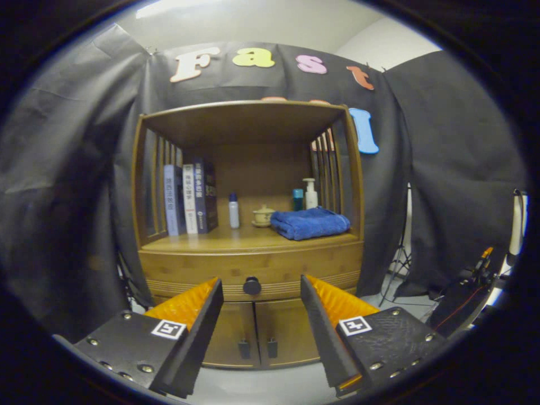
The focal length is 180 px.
1. What's the range from the camera to the point at (368, 319) (cm)?
Approximately 6 cm.
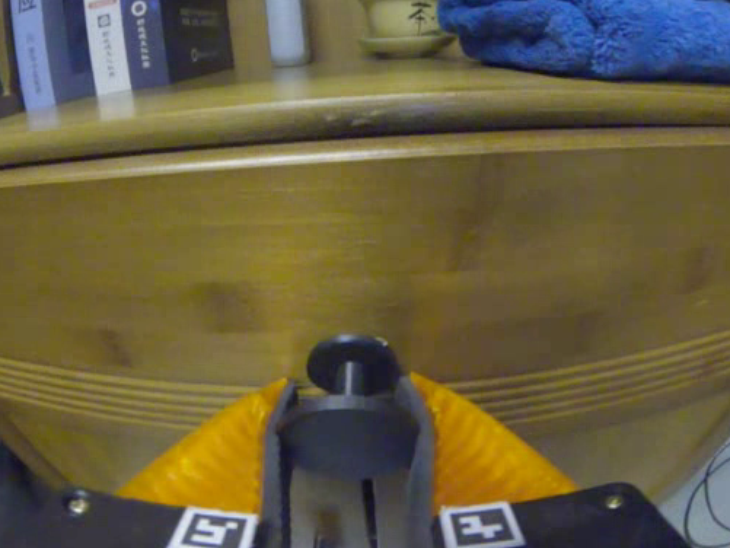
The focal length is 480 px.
2. What's the range from the camera to the point at (274, 298) (cm)?
Approximately 15 cm.
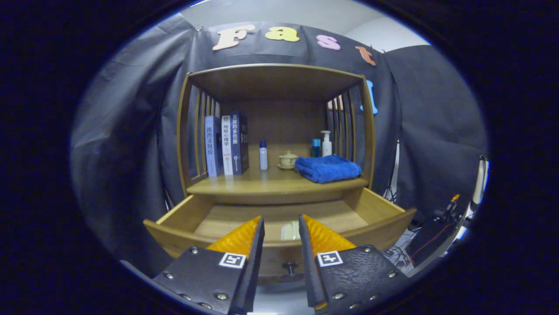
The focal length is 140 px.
3. What's the range from the camera to the point at (176, 182) (cm)?
Approximately 58 cm.
